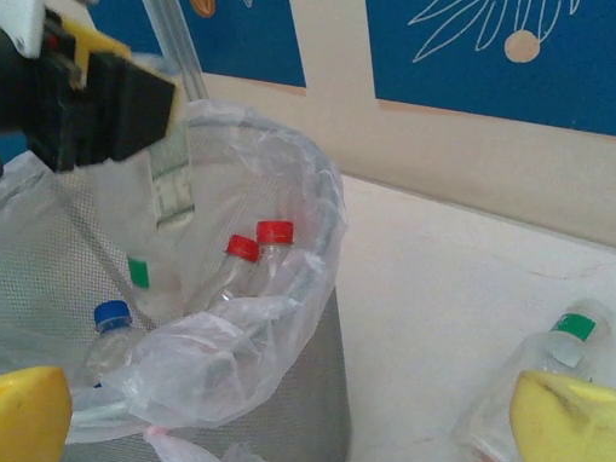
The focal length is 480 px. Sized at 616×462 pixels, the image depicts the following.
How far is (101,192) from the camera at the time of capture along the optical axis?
14.34 inches

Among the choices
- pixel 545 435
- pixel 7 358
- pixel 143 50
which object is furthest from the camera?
pixel 143 50

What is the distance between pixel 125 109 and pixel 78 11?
580mm

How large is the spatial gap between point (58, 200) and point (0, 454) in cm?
32.4

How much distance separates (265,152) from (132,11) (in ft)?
1.941

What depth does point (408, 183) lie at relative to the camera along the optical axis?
728 mm

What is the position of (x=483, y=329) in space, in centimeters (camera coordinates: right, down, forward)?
(18.5, 10.4, 51.1)

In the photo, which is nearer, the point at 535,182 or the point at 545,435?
the point at 545,435

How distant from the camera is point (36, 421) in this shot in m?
0.082

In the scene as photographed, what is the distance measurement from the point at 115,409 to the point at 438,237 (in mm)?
508

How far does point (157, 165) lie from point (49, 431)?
27.8 cm

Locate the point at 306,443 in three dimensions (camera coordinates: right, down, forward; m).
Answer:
(-0.001, 0.139, 0.314)

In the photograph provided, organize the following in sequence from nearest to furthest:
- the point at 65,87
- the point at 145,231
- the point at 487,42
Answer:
the point at 65,87
the point at 145,231
the point at 487,42

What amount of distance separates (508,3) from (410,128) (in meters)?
0.207

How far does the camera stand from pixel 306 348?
0.855 ft

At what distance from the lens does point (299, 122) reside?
79.6 cm

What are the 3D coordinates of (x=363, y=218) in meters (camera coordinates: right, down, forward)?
(0.078, -0.018, 0.681)

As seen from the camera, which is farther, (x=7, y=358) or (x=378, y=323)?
(x=378, y=323)

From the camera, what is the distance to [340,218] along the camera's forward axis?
0.255 m

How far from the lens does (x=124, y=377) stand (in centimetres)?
18.4

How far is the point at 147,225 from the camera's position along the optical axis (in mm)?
377

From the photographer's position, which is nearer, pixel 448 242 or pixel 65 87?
pixel 65 87

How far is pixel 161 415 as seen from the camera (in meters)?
0.182
